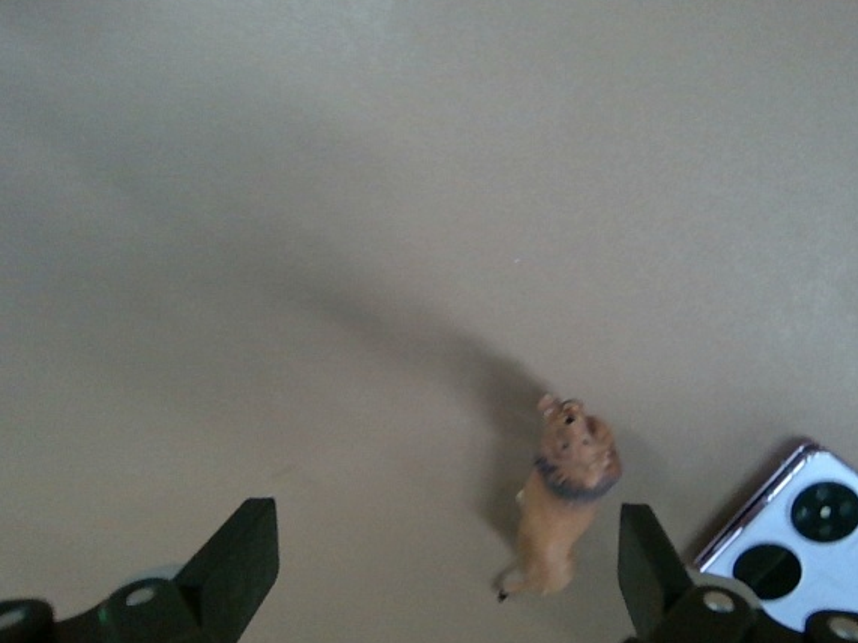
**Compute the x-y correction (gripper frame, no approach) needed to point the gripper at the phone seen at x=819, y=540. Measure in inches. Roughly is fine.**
7 in right and 2 in down

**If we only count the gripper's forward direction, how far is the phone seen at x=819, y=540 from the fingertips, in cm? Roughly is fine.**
around 10 cm

